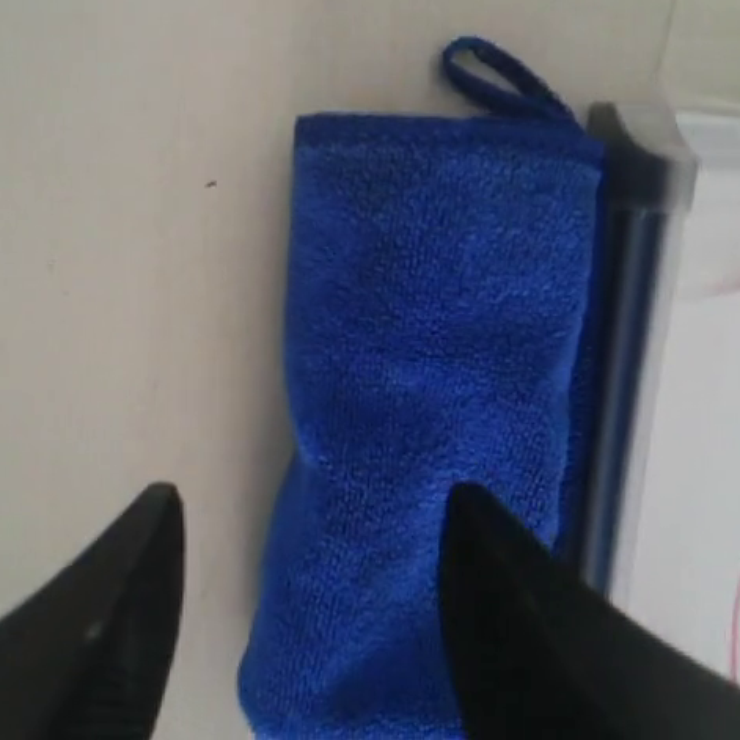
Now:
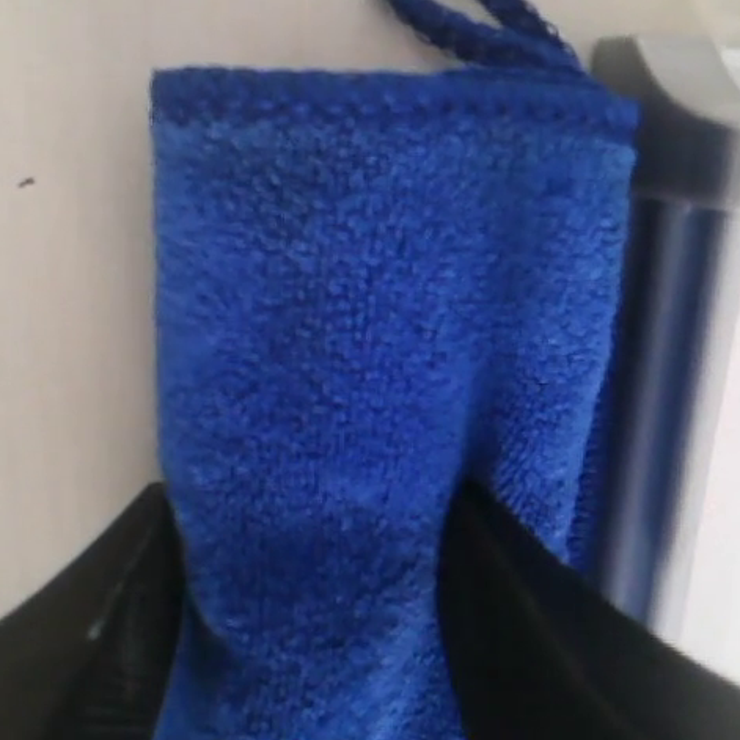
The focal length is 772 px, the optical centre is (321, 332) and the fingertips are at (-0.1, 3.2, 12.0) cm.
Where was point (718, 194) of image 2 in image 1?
[661, 202]
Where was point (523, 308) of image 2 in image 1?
[524, 264]
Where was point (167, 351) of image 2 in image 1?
[293, 284]
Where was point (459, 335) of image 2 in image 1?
[480, 278]
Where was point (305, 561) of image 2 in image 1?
[371, 422]
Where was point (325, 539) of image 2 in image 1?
[384, 411]
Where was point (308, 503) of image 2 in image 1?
[376, 383]
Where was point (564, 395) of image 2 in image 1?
[559, 326]
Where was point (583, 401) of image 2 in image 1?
[572, 331]
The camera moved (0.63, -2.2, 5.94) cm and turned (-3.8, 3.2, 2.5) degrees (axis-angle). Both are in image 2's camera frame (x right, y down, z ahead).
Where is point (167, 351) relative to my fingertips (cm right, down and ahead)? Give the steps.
In image 1: (293, 284)
Lens distortion: small
With the camera's turn undone = (293, 284) rotated by (3.8, -3.2, -2.5) degrees = (246, 234)
Disparity in y = 234 - 351 = -117 px
Pixels from centre = 234 - 332 = -98 px
Depth = (focal length * move down - pixels from centre * move ahead) / disparity = (772 * (-2.2) - (-98) * 5.94) / (-117) = (-1698.4 - (-582.12)) / (-117) = -1116.28 / (-117) = 9.5 cm
Right of the camera = (x - centre x) * depth / focal length = (167 - 321) * 9.5 / 772 = -1.9 cm
Down from the camera = (y - centre y) * depth / focal length = (351 - 332) * 9.5 / 772 = 0.2 cm
From the fingertips = (right, down, depth) - fingertips = (-1.9, 0.2, 9.5) - (-0.1, 3.2, 12.0) = (-1.8, -3.0, -2.5) cm
Between the fingers? no
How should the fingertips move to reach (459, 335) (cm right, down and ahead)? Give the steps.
In image 1: (480, 278)
Lens distortion: small
With the camera's turn undone = (480, 278) rotated by (3.8, -3.2, -2.5) degrees = (433, 221)
Disparity in y = 221 - 335 = -114 px
Pixels from centre = 221 - 332 = -111 px
Depth = (focal length * move down - pixels from centre * move ahead) / disparity = (772 * (-2.2) - (-111) * 5.94) / (-114) = (-1698.4 - (-659.34)) / (-114) = -1039.06 / (-114) = 9.1 cm
Right of the camera = (x - centre x) * depth / focal length = (459 - 321) * 9.1 / 772 = 1.6 cm
Down from the camera = (y - centre y) * depth / focal length = (335 - 332) * 9.1 / 772 = 0.0 cm
From the fingertips = (right, down, depth) - fingertips = (1.6, 0.0, 9.1) - (-0.1, 3.2, 12.0) = (1.7, -3.2, -2.9) cm
Between the fingers? no
